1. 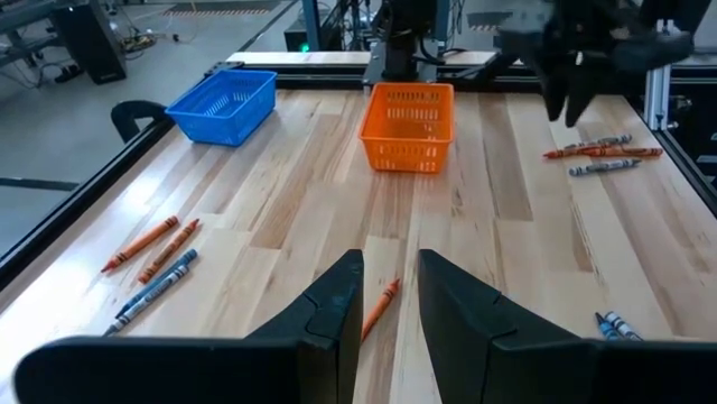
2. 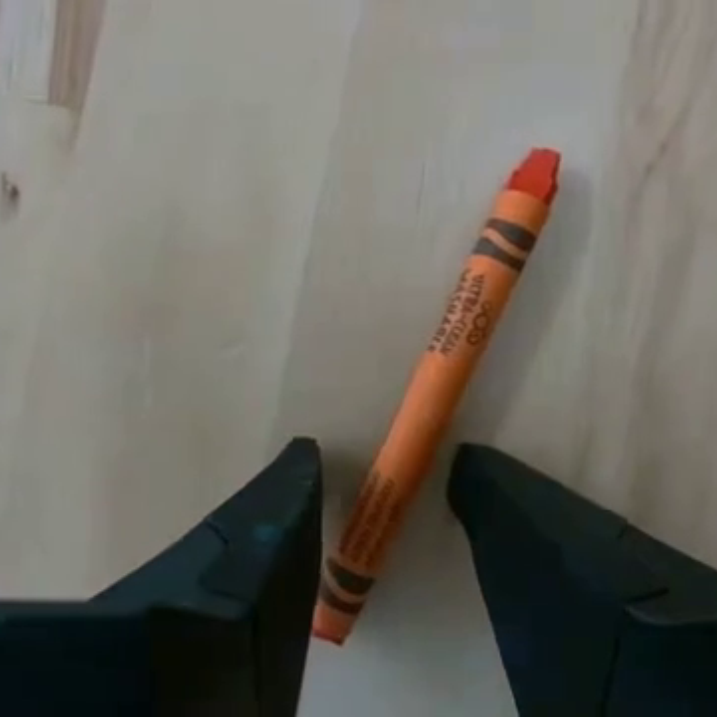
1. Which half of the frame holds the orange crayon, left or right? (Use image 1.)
left
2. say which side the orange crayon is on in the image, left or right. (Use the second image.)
right
